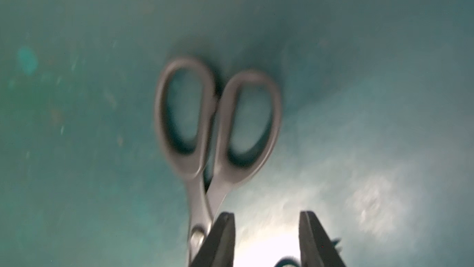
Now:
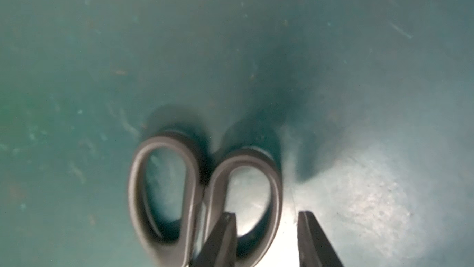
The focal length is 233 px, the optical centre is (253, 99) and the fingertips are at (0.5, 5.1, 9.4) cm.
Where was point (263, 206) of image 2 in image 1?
[267, 122]
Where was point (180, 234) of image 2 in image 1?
[197, 145]
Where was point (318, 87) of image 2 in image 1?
[312, 20]
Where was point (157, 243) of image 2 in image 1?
[177, 154]
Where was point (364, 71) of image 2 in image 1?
[350, 8]
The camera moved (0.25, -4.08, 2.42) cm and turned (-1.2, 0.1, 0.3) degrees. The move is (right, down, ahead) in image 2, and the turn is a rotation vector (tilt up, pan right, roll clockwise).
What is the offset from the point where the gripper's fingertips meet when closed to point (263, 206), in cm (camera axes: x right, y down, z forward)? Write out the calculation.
In image 1: (267, 122)
Lens distortion: small
Corrected for the turn = (267, 122) rotated by (1.2, -0.1, -0.3) degrees = (267, 117)
Disparity in y = 117 - 206 = -89 px
Pixels from centre = 117 - 99 = 18 px
Depth = (focal length * move down - pixels from centre * move ahead) / disparity = (233 * (-4.08) - 18 * 2.42) / (-89) = (-950.64 - 43.56) / (-89) = -994.2 / (-89) = 11.2 cm
Right of the camera ≈ 0.5 cm
Down from the camera ≈ 4.8 cm
Offset = (right, down, depth) - fingertips = (0.5, 4.8, 11.2) - (0.5, 5.1, 9.4) = (0.0, -0.3, 1.8) cm
Between the fingers? no
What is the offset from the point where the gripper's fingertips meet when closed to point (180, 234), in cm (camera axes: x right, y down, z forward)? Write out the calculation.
In image 1: (197, 145)
Lens distortion: small
Corrected for the turn = (197, 145) rotated by (1.2, -0.1, -0.3) degrees = (197, 140)
Disparity in y = 140 - 234 = -94 px
Pixels from centre = 140 - 99 = 41 px
Depth = (focal length * move down - pixels from centre * move ahead) / disparity = (233 * (-4.08) - 41 * 2.42) / (-94) = (-950.64 - 99.22) / (-94) = -1049.86 / (-94) = 11.2 cm
Right of the camera ≈ -3.5 cm
Down from the camera ≈ 6.0 cm
Offset = (right, down, depth) - fingertips = (-3.5, 6.0, 11.2) - (0.5, 5.1, 9.4) = (-4.0, 0.9, 1.8) cm
Between the fingers? maybe
